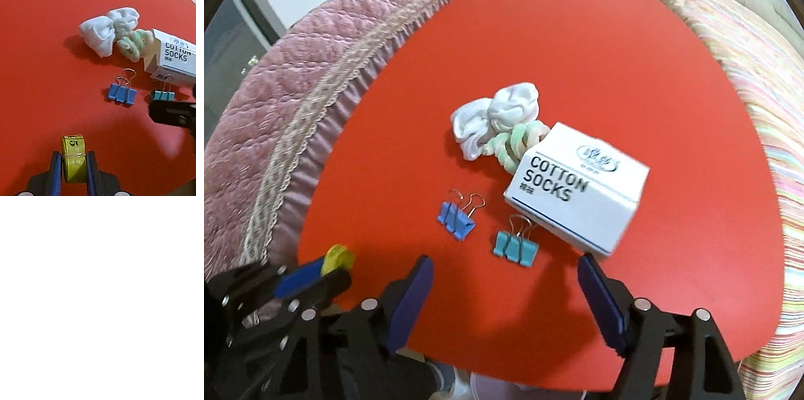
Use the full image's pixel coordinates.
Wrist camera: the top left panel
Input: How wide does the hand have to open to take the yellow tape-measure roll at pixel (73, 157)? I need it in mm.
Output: about 13 millimetres
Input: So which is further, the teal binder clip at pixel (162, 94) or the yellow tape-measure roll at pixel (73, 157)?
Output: the teal binder clip
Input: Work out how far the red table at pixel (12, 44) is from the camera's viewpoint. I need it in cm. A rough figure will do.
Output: about 21 centimetres
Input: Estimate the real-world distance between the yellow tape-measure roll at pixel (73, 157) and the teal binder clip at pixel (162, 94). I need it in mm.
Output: about 127 millimetres
